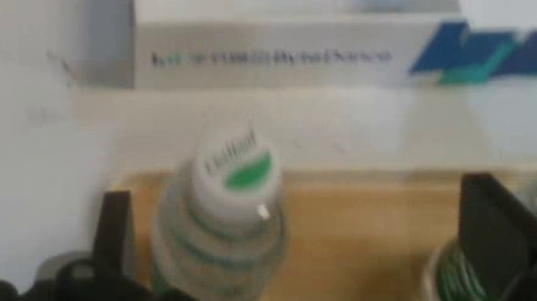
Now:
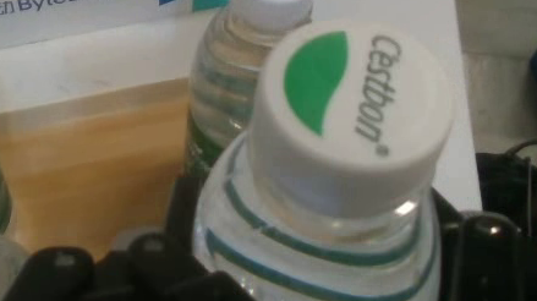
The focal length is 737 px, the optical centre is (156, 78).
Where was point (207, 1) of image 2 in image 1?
[455, 77]
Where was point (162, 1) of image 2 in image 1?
[410, 71]
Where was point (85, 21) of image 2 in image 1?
[328, 77]
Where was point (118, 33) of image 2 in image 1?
[355, 93]
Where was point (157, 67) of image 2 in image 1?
[393, 140]
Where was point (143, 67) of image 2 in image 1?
[379, 137]
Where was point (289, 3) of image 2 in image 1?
out of view
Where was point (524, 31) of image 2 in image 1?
out of view
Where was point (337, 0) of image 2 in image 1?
out of view
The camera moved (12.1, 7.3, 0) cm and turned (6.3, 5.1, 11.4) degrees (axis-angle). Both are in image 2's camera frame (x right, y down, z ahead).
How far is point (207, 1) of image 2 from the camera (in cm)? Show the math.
Match in image 1: (455, 77)
Lens distortion: small
Without the rotation = (455, 77) rotated by (-6.3, -5.1, -11.4) degrees = (384, 105)
Shift in x = 384 - 207 = 177 px
Pixels from centre = 384 - 156 = 228 px
Depth = (focal length × move right - pixels from centre × move ahead) / shift = (737 × 12.1 - 228 × 0) / 177 = (8917.7 - 0) / 177 = 8917.7 / 177 = 50.4 cm
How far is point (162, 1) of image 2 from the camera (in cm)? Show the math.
Match in image 1: (410, 71)
Lens distortion: small
Without the rotation = (410, 71) rotated by (-6.3, -5.1, -11.4) degrees = (341, 108)
Shift in x = 341 - 162 = 179 px
Pixels from centre = 341 - 156 = 185 px
Depth = (focal length × move right - pixels from centre × move ahead) / shift = (737 × 12.1 - 185 × 0) / 179 = (8917.7 - 0) / 179 = 8917.7 / 179 = 49.8 cm
